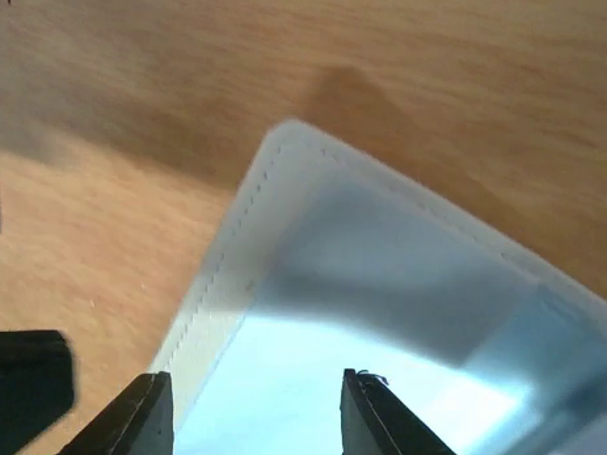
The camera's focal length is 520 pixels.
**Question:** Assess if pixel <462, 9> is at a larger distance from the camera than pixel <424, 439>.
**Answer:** Yes

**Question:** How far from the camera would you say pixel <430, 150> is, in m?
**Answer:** 0.105 metres

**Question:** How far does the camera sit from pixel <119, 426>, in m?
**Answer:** 0.069 metres

